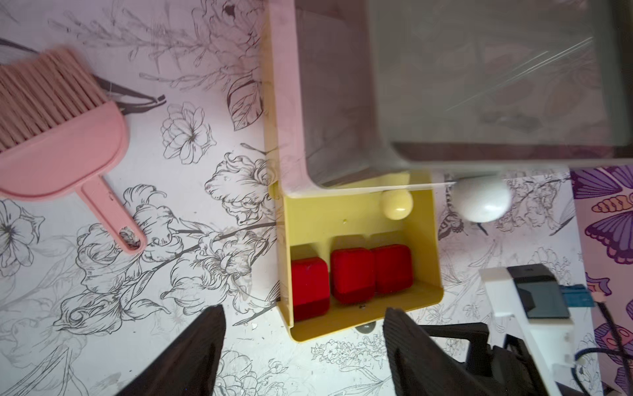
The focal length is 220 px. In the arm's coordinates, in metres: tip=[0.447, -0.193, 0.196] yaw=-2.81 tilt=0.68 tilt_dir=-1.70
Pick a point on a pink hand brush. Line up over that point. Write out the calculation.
Pink hand brush: pixel (64, 139)
Spot straight below the gripper: (255, 260)
Gap right in the picture ≈ -0.182 m
Gap up in the picture ≈ 0.114 m
Picture right, in the arm's axes = (cos(yaw), sin(yaw)) = (cos(-2.81), sin(-2.81)) = (-0.946, -0.326)
Picture up, in the arm's axes = (-sin(yaw), cos(yaw)) = (0.326, -0.946)
Move = gap right · picture right + gap up · picture up = -0.182 · (-0.946, -0.326) + 0.114 · (0.326, -0.946) = (0.209, -0.049) m
New position = tip + move = (0.447, -0.193) + (0.209, -0.049) = (0.656, -0.242) m
Length of the move = √(0.209² + (-0.049)²) = 0.215 m
Lined up before the move (within 0.02 m)? 0.215 ≥ 0.02, so no
